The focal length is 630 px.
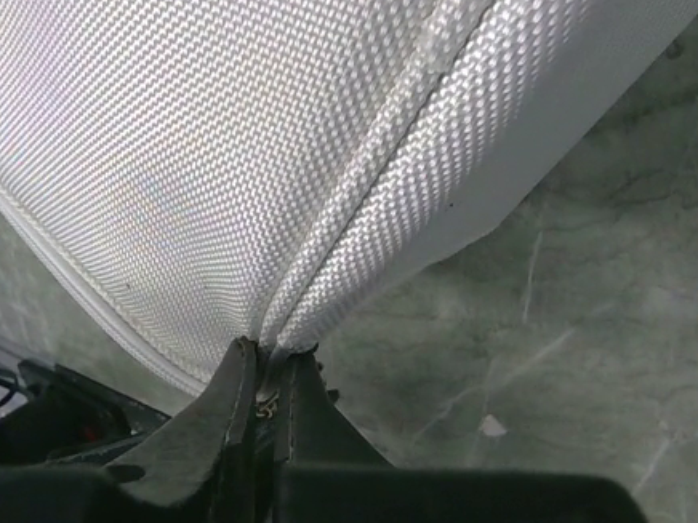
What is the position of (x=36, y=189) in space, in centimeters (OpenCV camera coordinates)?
(-7.4, -1.7, 14.4)

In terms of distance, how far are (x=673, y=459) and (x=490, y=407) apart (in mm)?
58

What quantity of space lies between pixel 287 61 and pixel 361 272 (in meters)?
0.038

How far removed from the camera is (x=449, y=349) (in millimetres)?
226

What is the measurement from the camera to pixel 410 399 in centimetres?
25.1

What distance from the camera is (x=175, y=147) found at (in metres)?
0.117

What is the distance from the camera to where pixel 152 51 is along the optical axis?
4.26 inches

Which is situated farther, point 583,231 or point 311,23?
point 583,231

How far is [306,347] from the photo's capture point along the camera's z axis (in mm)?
129

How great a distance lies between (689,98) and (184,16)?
0.112 metres

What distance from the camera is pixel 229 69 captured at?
4.10 inches

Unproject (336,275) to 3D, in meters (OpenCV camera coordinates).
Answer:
(-0.002, 0.003, 0.113)

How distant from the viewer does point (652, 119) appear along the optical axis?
0.153 m

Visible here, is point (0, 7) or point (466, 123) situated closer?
point (466, 123)

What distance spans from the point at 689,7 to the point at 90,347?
45.4cm

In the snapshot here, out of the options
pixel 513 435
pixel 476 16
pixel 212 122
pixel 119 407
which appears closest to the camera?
pixel 476 16

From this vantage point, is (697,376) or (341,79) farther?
(697,376)

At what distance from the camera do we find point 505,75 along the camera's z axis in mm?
92

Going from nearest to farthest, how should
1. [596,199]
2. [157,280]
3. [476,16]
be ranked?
[476,16] < [157,280] < [596,199]

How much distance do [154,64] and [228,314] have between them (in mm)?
53

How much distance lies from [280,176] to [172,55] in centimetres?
2.8

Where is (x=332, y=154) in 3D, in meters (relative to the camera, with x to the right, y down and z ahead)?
(-0.003, -0.018, 0.104)

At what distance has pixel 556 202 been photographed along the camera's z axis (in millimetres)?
177
